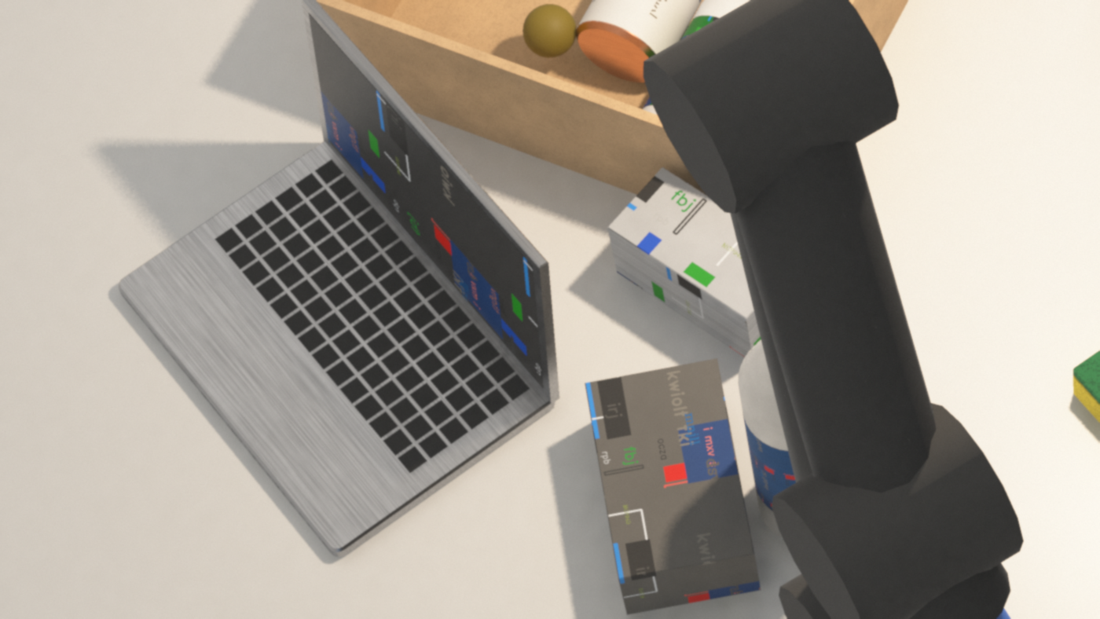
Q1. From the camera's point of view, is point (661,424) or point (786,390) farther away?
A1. point (661,424)

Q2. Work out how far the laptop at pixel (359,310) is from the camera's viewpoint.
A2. roughly 3.17m

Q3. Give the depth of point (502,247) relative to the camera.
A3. roughly 3.01m

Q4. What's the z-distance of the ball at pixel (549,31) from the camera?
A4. roughly 3.22m

